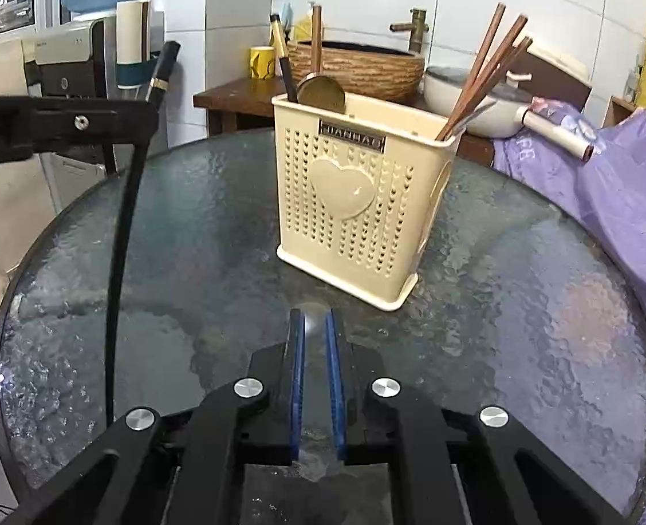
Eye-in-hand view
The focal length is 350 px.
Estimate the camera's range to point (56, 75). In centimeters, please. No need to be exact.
Approximately 68 centimeters.
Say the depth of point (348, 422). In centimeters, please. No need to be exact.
Roughly 8 centimeters.
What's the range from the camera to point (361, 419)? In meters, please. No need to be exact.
That's 0.08 meters.
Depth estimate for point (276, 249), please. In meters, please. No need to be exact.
Maybe 0.36 meters.
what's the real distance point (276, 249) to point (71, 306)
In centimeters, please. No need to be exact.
Roughly 22 centimeters in a straight line.
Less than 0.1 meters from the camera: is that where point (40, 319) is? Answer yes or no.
no
